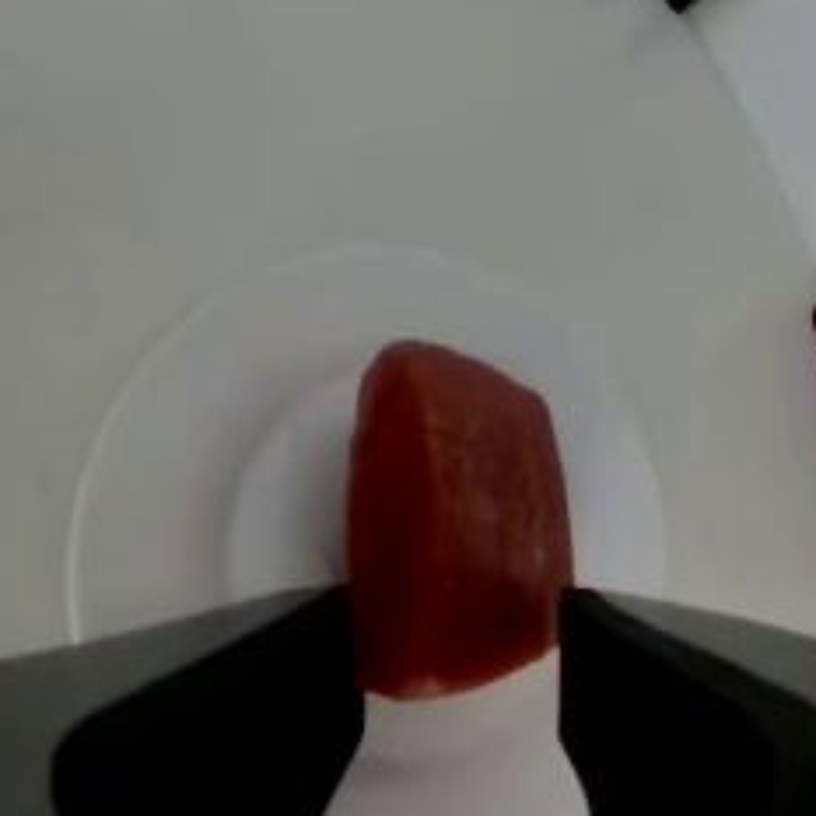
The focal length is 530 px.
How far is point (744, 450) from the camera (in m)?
0.213
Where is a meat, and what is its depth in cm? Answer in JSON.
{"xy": [460, 506], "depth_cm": 9.5}
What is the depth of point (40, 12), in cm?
11.0
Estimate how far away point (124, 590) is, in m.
0.083
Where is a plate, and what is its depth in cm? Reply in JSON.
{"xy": [134, 471], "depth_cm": 9.1}
